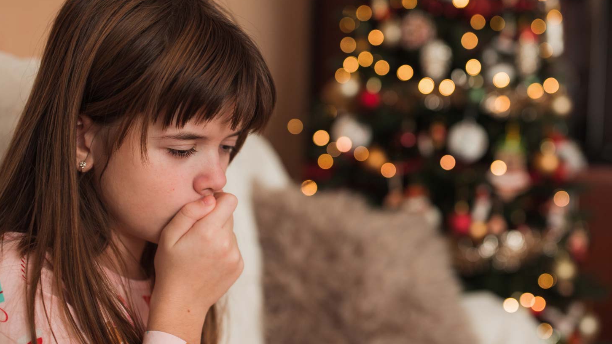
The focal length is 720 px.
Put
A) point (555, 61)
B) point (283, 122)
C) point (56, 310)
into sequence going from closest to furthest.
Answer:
1. point (56, 310)
2. point (555, 61)
3. point (283, 122)

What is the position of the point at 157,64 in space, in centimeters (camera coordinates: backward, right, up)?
(-71, -15, 11)

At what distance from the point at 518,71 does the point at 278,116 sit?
96 centimetres

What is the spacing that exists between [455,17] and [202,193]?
1.85 metres

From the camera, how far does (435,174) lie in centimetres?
237

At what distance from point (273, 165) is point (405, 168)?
90cm

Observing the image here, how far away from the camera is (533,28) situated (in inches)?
94.0

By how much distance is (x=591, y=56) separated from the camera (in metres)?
3.19

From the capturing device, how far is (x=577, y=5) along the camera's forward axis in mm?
3204

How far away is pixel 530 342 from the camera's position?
1591 millimetres

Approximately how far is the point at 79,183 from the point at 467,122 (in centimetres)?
177

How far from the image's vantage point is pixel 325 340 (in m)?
1.32

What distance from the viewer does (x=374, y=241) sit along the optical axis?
137 cm

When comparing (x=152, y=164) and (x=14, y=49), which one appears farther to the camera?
(x=14, y=49)

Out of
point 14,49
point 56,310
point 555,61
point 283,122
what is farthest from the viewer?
point 283,122

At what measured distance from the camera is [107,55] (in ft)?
2.36

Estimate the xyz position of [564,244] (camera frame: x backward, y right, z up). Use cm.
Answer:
(-234, 85, -24)

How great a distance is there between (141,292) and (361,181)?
1.68 m

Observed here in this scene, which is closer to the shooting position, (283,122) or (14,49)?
(14,49)

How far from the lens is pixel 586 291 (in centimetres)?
236

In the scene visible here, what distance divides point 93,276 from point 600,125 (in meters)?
2.81

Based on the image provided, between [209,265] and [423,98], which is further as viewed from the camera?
[423,98]

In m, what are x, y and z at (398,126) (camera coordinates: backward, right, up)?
(-2.42, 0.31, 0.15)
